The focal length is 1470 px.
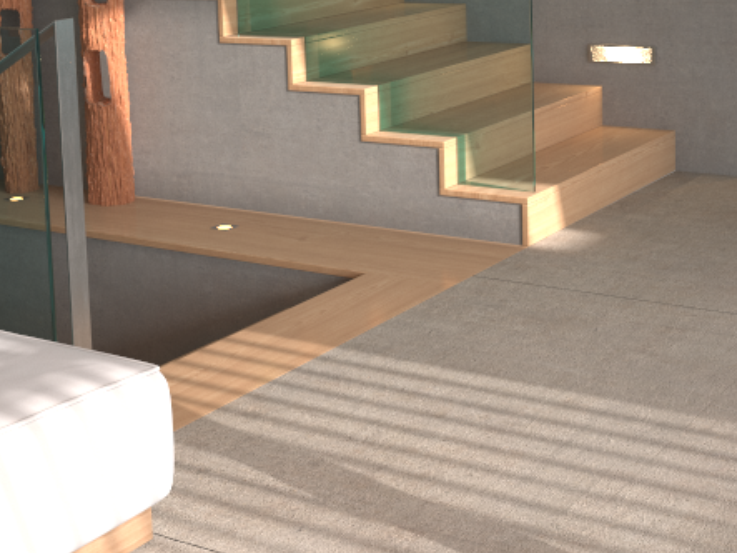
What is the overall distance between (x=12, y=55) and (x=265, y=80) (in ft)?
7.18

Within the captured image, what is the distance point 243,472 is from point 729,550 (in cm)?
104

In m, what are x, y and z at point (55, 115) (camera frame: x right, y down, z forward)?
(-1.36, -0.69, 6.29)

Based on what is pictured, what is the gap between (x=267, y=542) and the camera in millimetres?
3059

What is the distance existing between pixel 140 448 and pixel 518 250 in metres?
2.52

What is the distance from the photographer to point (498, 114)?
5.26 m

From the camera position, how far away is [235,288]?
207 inches

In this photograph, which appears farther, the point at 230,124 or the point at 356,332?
the point at 230,124

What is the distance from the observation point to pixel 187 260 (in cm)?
536

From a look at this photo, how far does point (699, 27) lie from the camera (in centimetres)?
617

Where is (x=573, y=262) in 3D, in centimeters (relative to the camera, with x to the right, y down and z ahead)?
(68, -5, 503)

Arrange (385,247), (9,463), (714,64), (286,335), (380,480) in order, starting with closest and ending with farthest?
(9,463) → (380,480) → (286,335) → (385,247) → (714,64)

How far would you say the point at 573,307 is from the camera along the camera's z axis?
4545 mm

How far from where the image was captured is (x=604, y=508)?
320 cm

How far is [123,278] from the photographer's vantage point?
555 centimetres

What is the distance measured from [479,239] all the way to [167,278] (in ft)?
3.76

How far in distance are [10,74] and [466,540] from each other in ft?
5.08

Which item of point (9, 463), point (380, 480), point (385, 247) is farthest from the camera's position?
point (385, 247)

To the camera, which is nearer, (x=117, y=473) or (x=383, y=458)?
(x=117, y=473)

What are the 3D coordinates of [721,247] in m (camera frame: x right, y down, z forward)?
(1.19, -0.11, 5.18)

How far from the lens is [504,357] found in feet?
13.5

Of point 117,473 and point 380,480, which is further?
point 380,480

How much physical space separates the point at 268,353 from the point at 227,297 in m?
1.16
